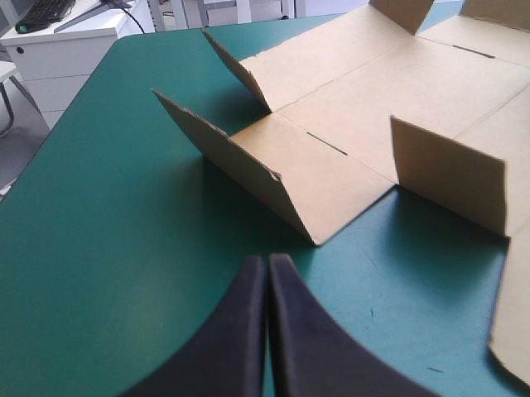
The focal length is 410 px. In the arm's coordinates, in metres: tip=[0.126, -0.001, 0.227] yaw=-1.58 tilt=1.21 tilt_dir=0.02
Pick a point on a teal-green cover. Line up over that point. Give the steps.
Teal-green cover: at (125, 249)
Spot straight below the gripper: below the picture
Gap right in the picture ≈ -0.131 m
Gap up in the picture ≈ 0.160 m
Picture right, in the arm's axes = (cos(yaw), sin(yaw)) = (cos(-1.58), sin(-1.58)) = (-0.009, -1.000)
Picture up, in the arm's axes = (-sin(yaw), cos(yaw)) = (1.000, -0.009)
Move = gap right × picture right + gap up × picture up = -0.131 × (-0.009, -1.000) + 0.160 × (1.000, -0.009) = (0.161, 0.130) m
Goal = tip + move = (0.126, -0.001) + (0.161, 0.130) = (0.287, 0.129) m
Distance to move = √(0.161² + 0.130²) = 0.207 m
Lined up already (within 0.02 m)? 0.207 ≥ 0.02, so no
